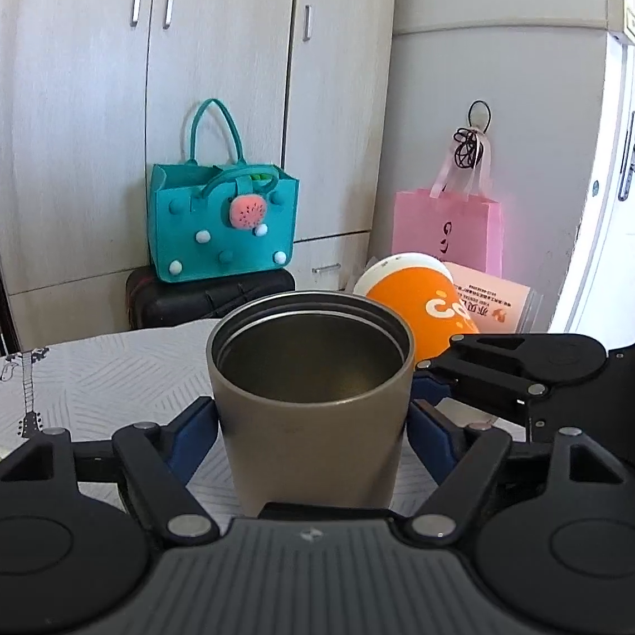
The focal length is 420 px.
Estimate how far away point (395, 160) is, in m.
1.155
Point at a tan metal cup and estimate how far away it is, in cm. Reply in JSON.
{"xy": [310, 410], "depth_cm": 11.1}
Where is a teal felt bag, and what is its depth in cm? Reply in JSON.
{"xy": [223, 221], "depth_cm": 75.2}
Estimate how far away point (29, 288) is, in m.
0.742
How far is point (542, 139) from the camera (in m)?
0.736
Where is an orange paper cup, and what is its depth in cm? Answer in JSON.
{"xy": [420, 304], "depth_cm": 27.1}
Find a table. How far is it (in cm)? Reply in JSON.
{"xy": [91, 387], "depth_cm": 25.2}
